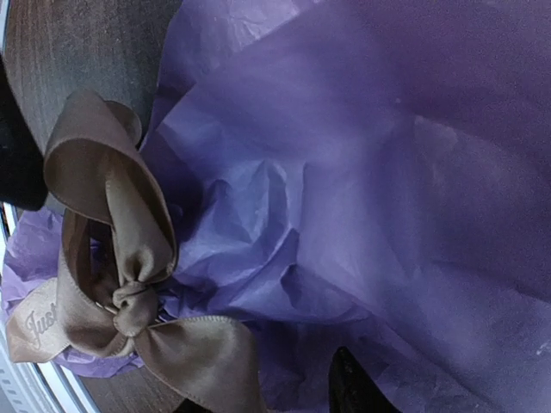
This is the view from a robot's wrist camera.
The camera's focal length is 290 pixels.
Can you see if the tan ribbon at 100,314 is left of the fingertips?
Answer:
yes
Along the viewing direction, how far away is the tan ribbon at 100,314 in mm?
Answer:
73 mm
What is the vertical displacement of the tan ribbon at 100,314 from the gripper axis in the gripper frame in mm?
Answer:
up by 27 mm
